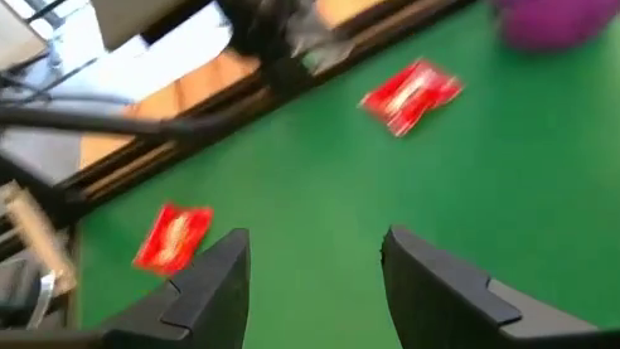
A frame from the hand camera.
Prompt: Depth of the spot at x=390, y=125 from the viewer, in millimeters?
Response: About 460 mm from the camera.

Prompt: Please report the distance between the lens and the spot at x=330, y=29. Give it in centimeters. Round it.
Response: Approximately 55 cm.

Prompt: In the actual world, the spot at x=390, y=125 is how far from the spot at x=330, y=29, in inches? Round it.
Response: Close to 7 in.

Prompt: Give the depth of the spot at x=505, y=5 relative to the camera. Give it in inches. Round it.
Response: 16 in.

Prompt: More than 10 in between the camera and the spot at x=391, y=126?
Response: yes

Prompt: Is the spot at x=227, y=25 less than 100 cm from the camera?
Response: yes

